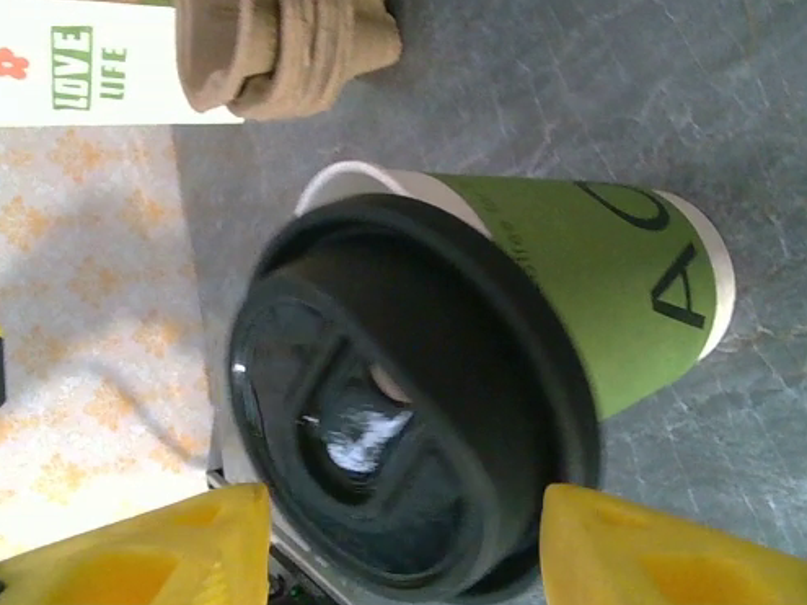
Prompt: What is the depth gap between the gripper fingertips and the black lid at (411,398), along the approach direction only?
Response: About 0.015 meters, forward only.

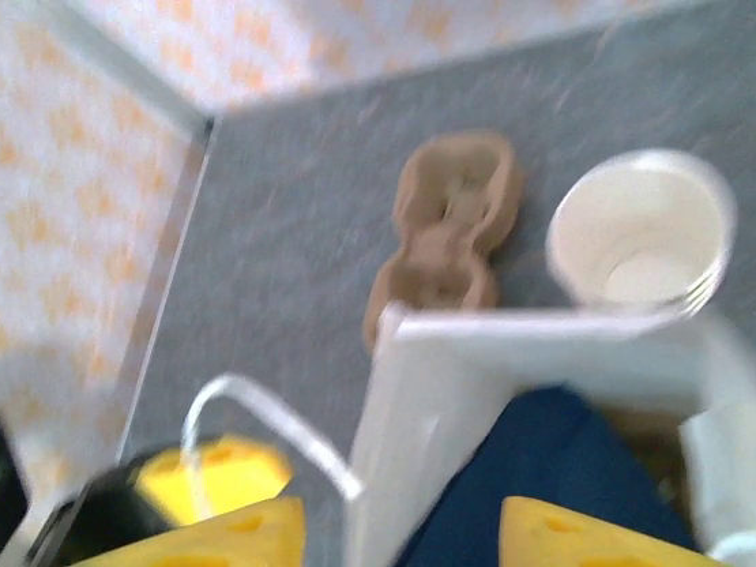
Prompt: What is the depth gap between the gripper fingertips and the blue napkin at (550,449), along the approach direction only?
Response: About 0.184 meters, forward only.

